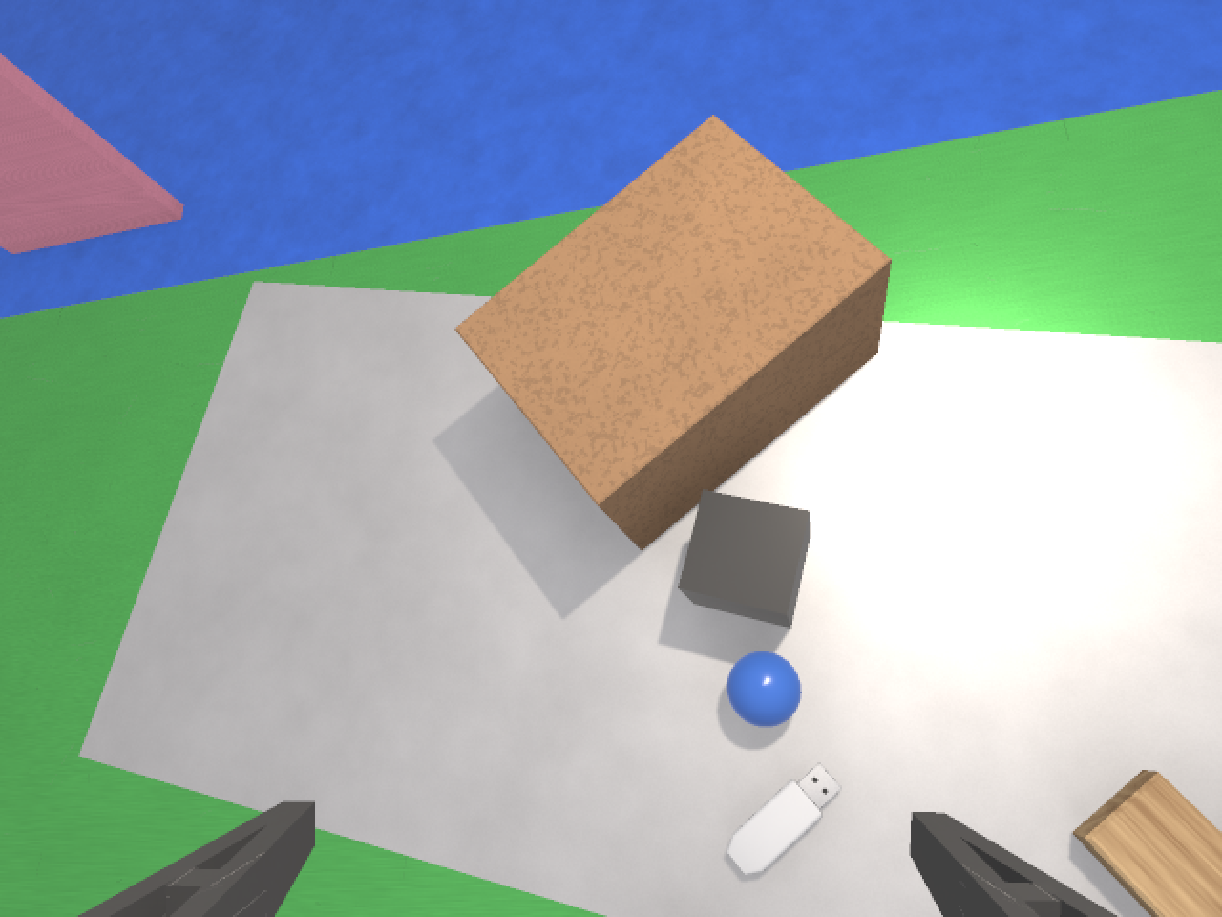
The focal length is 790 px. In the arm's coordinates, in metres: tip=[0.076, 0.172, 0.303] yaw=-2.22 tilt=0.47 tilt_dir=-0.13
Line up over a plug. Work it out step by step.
Plug: pixel (781, 820)
Where the gripper would land: (748, 765)
Error right in the picture ≈ 0.013 m
Error up in the picture ≈ -0.019 m
Picture right, in the arm's axes = (cos(yaw), sin(yaw)) = (cos(-2.22), sin(-2.22)) = (-0.605, -0.797)
Picture up, in the arm's axes = (-sin(yaw), cos(yaw)) = (0.797, -0.605)
Move = error right · picture right + error up · picture up = 0.013 · (-0.605, -0.797) + (-0.019) · (0.797, -0.605) = (-0.023, 0.001) m
Goal = tip + move = (0.076, 0.172) + (-0.023, 0.001) = (0.053, 0.173) m
Length of the move = √((-0.023)² + 0.001²) = 0.023 m
Lined up before the move (within 0.02 m)? 0.023 ≥ 0.02, so no
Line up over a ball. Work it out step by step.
Ball: pixel (764, 688)
Where the gripper would land: (748, 765)
Error right in the picture ≈ 0.010 m
Error up in the picture ≈ 0.029 m
Picture right, in the arm's axes = (cos(yaw), sin(yaw)) = (cos(-2.22), sin(-2.22)) = (-0.605, -0.797)
Picture up, in the arm's axes = (-sin(yaw), cos(yaw)) = (0.797, -0.605)
Move = error right · picture right + error up · picture up = 0.010 · (-0.605, -0.797) + 0.029 · (0.797, -0.605) = (0.017, -0.026) m
Goal = tip + move = (0.076, 0.172) + (0.017, -0.026) = (0.093, 0.146) m
Length of the move = √(0.017² + (-0.026)²) = 0.031 m
Lined up before the move (within 0.02 m)? 0.031 ≥ 0.02, so no
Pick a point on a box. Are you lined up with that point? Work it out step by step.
Box: pixel (684, 327)
Where the gripper would land: (748, 765)
Error right in the picture ≈ -0.012 m
Error up in the picture ≈ 0.158 m
Picture right, in the arm's axes = (cos(yaw), sin(yaw)) = (cos(-2.22), sin(-2.22)) = (-0.605, -0.797)
Picture up, in the arm's axes = (-sin(yaw), cos(yaw)) = (0.797, -0.605)
Move = error right · picture right + error up · picture up = -0.012 · (-0.605, -0.797) + 0.158 · (0.797, -0.605) = (0.133, -0.086) m
Goal = tip + move = (0.076, 0.172) + (0.133, -0.086) = (0.209, 0.086) m
Length of the move = √(0.133² + (-0.086)²) = 0.158 m
Lined up (within 0.02 m)? 0.158 ≥ 0.02, so no
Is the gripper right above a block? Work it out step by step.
Block: pixel (747, 558)
Where the gripper would land: (748, 765)
Error right in the picture ≈ 0.006 m
Error up in the picture ≈ 0.076 m
Picture right, in the arm's axes = (cos(yaw), sin(yaw)) = (cos(-2.22), sin(-2.22)) = (-0.605, -0.797)
Picture up, in the arm's axes = (-sin(yaw), cos(yaw)) = (0.797, -0.605)
Move = error right · picture right + error up · picture up = 0.006 · (-0.605, -0.797) + 0.076 · (0.797, -0.605) = (0.057, -0.051) m
Goal = tip + move = (0.076, 0.172) + (0.057, -0.051) = (0.133, 0.121) m
Length of the move = √(0.057² + (-0.051)²) = 0.076 m
Lined up (within 0.02 m)? 0.076 ≥ 0.02, so no
